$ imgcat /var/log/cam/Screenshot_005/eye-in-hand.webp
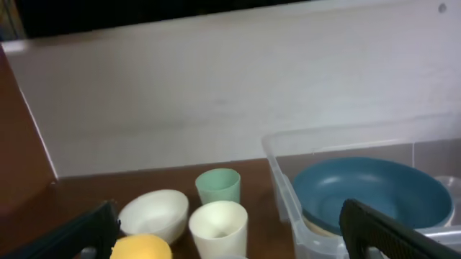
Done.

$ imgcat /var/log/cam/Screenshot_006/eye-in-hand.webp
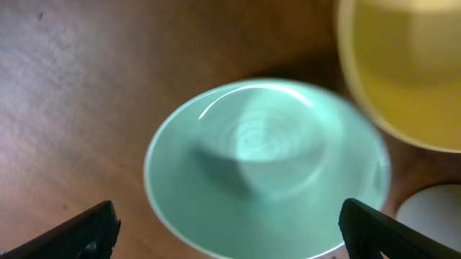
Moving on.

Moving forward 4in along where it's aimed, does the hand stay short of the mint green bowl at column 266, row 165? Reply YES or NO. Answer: NO
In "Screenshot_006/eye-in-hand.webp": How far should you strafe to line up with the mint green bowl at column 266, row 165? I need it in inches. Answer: right: 1.0in
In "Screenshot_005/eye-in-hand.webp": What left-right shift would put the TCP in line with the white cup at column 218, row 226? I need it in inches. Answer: left: 0.8in
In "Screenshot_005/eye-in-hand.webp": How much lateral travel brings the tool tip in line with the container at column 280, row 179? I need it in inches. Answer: right: 2.5in
